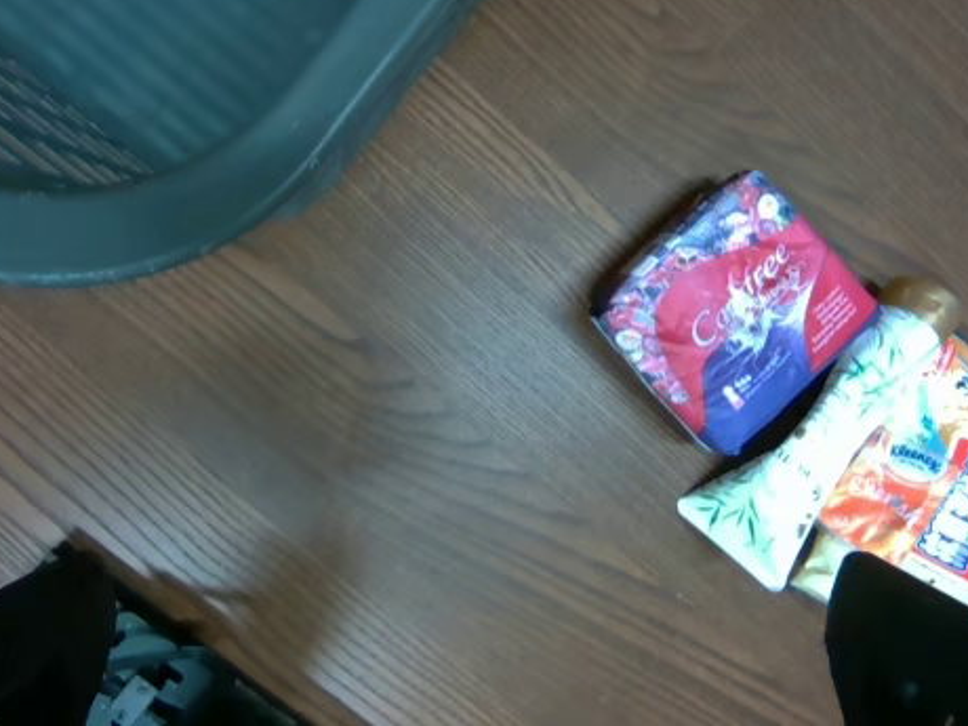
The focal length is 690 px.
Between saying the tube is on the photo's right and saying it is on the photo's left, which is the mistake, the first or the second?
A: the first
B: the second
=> B
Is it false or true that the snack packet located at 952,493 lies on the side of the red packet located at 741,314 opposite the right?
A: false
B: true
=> A
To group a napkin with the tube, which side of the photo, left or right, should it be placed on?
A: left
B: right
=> B
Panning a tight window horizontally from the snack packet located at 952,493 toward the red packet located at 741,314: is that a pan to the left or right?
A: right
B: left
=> B
